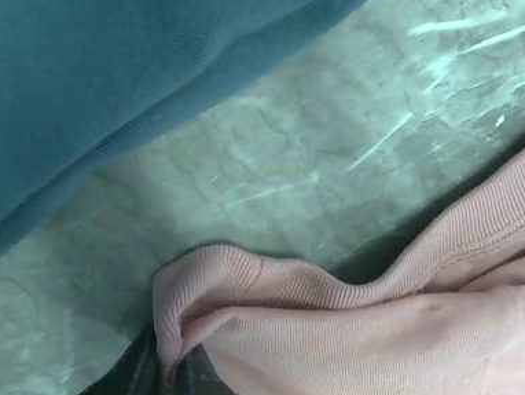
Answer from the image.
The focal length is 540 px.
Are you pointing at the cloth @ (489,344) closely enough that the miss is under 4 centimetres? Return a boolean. False
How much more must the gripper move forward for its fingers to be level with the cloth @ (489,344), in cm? About 0.8 centimetres.
